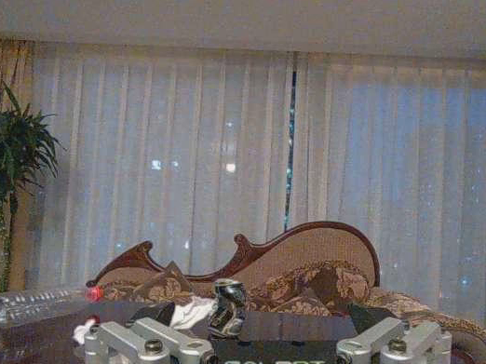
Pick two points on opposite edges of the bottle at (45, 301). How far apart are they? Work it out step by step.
True size ≈ 5.4 cm
Edges: (43, 289), (48, 318)
Apparent size = √((48 - 43)² + (318 - 289)²) = 29 px
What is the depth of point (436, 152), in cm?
276.4
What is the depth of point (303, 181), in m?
2.812
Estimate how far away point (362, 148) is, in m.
2.795
